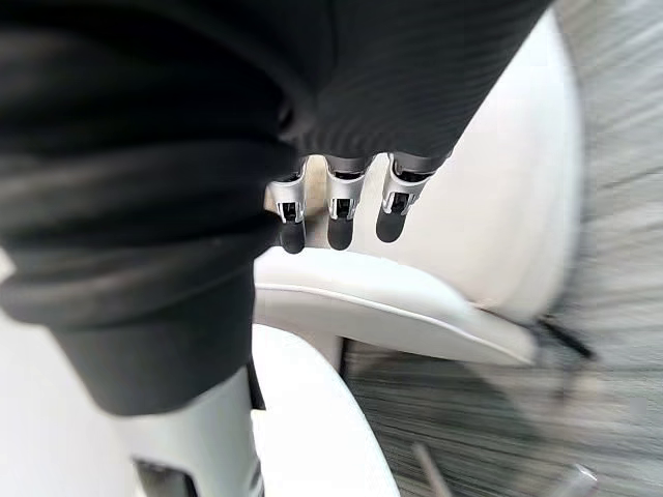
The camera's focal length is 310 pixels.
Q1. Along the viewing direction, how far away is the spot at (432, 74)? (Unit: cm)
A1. 6.2 centimetres

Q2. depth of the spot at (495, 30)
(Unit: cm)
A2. 5.6 centimetres

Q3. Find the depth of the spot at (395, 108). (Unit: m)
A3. 0.071 metres

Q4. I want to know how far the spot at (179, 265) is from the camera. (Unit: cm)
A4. 5.3 centimetres

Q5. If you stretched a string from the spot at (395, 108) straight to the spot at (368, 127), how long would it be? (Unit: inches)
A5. 0.3 inches

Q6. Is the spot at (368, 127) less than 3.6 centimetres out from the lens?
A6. no

